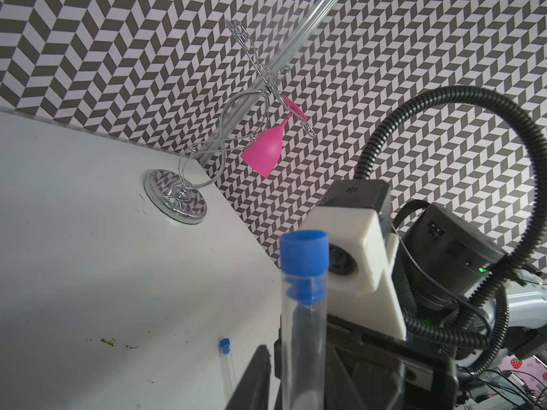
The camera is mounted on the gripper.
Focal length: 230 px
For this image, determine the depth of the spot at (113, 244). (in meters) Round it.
0.36 m
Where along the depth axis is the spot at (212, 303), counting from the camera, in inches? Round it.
17 in
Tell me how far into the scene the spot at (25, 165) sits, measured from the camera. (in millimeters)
350 mm
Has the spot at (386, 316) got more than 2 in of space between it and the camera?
yes
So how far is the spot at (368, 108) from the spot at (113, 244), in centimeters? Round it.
69 cm
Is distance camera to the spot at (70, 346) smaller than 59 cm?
yes
